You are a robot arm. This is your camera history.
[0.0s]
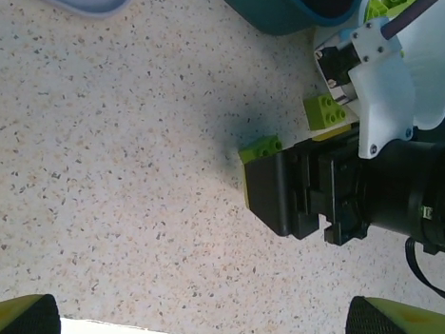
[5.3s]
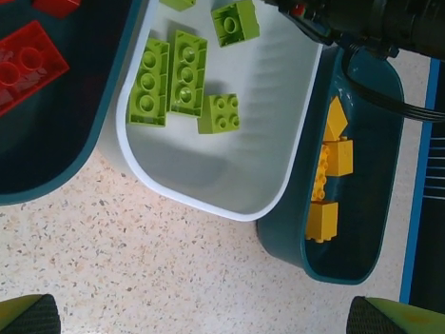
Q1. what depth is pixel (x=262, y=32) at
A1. 14.2 inches

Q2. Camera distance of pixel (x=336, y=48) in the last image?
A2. 14.2 inches

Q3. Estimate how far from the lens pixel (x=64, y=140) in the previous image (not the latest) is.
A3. 9.4 inches

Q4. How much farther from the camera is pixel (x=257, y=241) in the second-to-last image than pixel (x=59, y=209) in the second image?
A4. 3.4 inches

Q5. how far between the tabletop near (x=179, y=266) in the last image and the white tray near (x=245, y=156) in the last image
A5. 4.5 inches

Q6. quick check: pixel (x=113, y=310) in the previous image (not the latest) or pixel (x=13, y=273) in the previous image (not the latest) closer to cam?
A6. Pixel (x=13, y=273) in the previous image (not the latest)

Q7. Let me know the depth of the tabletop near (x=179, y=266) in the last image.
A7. 12.5 inches

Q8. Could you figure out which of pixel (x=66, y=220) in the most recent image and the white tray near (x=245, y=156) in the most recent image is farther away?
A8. The white tray near (x=245, y=156) in the most recent image

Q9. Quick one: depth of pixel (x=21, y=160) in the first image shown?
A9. 8.7 inches

